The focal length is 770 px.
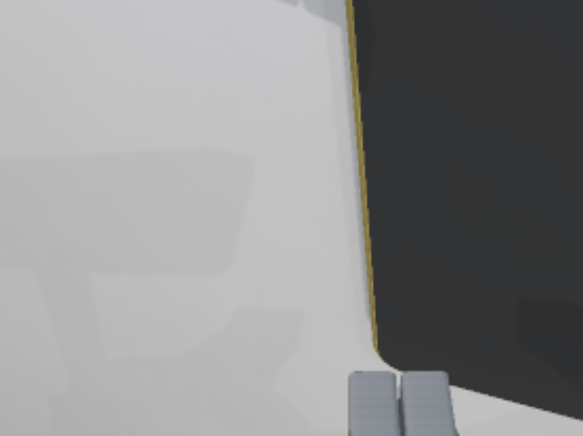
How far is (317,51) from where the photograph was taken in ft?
0.49

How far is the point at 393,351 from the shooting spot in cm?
20.4

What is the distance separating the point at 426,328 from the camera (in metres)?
0.19

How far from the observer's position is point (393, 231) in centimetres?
16.7

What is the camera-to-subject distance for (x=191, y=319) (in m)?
0.25

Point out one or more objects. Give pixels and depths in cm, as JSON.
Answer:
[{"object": "phone", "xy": [579, 63], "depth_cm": 11.8}]

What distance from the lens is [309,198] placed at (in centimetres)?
18.3

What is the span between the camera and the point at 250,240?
20.6 centimetres

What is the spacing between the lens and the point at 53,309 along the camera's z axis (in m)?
0.29
